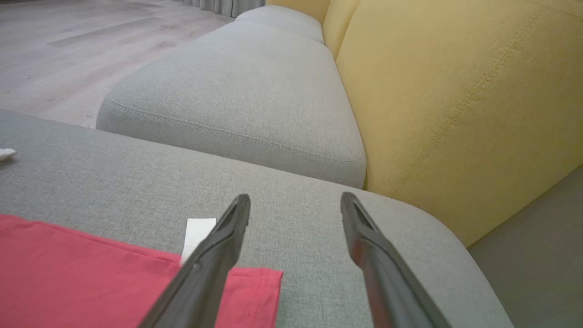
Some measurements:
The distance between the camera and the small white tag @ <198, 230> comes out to 0.200 m.
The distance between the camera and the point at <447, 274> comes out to 0.257 m.
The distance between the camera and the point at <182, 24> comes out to 2.029 m.
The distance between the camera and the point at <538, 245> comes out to 0.416 m.
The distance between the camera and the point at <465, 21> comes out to 0.349 m.
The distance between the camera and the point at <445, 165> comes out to 0.384 m.
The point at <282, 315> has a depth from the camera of 0.169 m.
